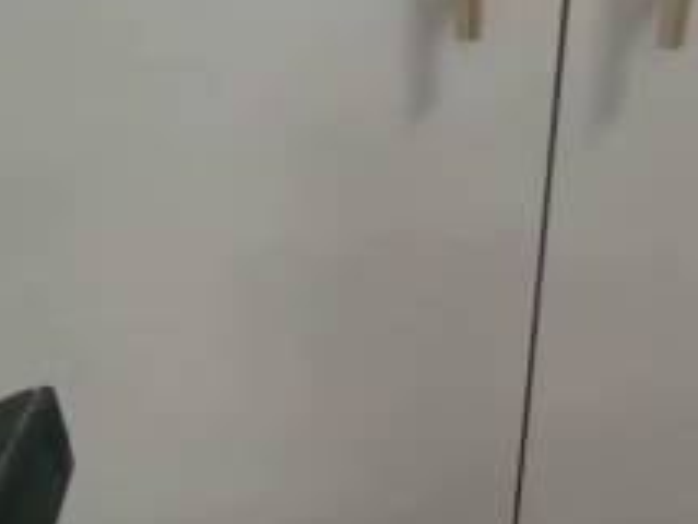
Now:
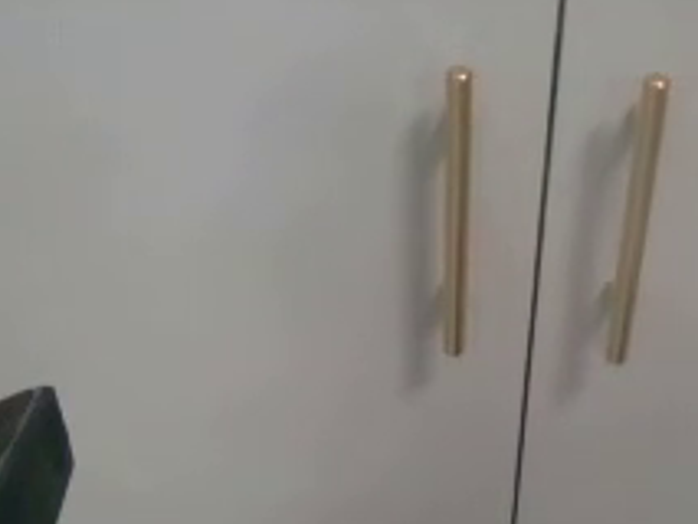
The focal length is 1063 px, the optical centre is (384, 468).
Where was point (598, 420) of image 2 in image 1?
[640, 161]
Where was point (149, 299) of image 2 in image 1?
out of view
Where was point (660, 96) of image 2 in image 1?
out of view
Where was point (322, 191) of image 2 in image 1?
out of view
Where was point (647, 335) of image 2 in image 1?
out of view
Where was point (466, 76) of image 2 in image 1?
out of view
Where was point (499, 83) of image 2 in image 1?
out of view
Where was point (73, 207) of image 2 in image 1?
out of view
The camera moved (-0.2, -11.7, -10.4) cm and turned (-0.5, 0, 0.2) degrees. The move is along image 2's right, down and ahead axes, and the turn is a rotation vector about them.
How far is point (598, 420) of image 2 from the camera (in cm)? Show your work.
Same point in image 1: (640, 161)
Lens distortion: small
With the camera's turn undone = (640, 161) rotated by (0.5, 0, -0.2) degrees = (640, 150)
Parallax in y = 150 - 420 = -270 px
Pixels from centre = 150 - 468 = -318 px
Depth = (focal length * move down - pixels from centre * move ahead) / parallax = (1063 * (-11.7) - (-318) * (-10.4)) / (-270) = (-12437.1 - 3307.2) / (-270) = -15744.3 / (-270) = 58.3 cm
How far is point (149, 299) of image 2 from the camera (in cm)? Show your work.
Same point in image 1: out of view, so can't triangulate
Estimated depth ≈ 54.6 cm
